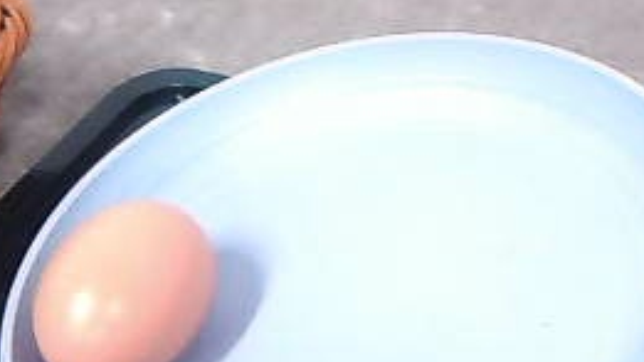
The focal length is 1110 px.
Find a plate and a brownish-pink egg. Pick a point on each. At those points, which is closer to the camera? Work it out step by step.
Plate: pixel (467, 227), depth ≈ 33.8 cm
Brownish-pink egg: pixel (127, 289), depth ≈ 29.0 cm
Depths: 29.0 < 33.8
Answer: brownish-pink egg
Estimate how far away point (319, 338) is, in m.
0.315
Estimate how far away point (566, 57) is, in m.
0.351
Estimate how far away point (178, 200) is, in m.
0.355
